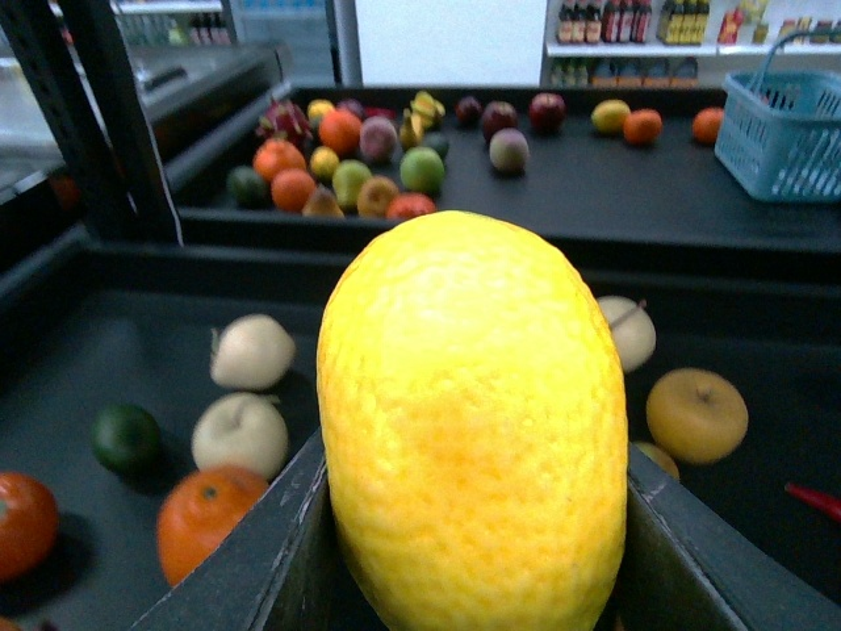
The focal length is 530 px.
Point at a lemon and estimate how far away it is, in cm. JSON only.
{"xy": [471, 388], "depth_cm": 6.8}
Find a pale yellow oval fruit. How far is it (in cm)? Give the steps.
Location: (609, 115)
Opposite edges: (601, 133), (617, 98)
Size in pixels = √((617 − 601)² + (133 − 98)²) = 38 px
True size ≈ 8.6 cm
Depth = focal length × true size ÷ size in pixels = 530 × 8.6 ÷ 38 = 119.9 cm
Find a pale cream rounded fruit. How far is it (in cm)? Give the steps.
Location: (697, 410)
Opposite edges: (697, 368), (697, 463)
Size in pixels = 463 − 368 = 95 px
True size ≈ 9.0 cm
Depth = focal length × true size ÷ size in pixels = 530 × 9.0 ÷ 95 = 50.2 cm
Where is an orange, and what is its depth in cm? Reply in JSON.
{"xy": [208, 502], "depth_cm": 37.4}
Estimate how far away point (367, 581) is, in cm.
7.6
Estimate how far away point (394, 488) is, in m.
0.069
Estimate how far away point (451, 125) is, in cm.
129.3
